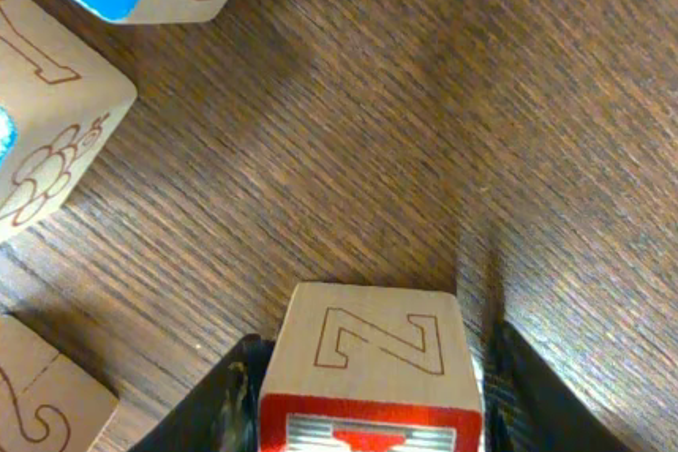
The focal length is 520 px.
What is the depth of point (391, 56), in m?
0.083
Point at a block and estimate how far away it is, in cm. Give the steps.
Position in the image: (370, 394)
Endpoints: (267, 372), (473, 372)
Span in pixels = 473 - 267 = 206 px
Actual span ≈ 2.9 cm
Distance from the camera = focal length * actual span / span in pixels = 520 * 2.9 / 206 = 7.3 cm
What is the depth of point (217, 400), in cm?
6.9
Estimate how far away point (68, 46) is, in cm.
7.9
